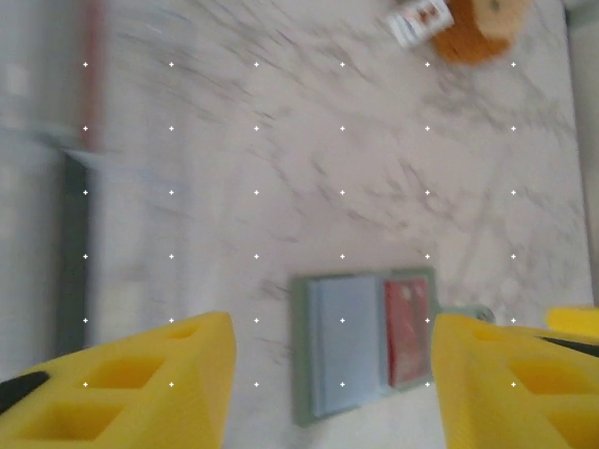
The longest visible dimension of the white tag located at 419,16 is 5.7 cm.
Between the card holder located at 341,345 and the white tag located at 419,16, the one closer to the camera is the card holder.
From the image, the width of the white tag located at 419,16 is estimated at 4.0 cm.
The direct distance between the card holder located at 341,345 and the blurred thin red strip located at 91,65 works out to 24.5 cm.
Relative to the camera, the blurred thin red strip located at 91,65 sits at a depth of 23.1 cm.
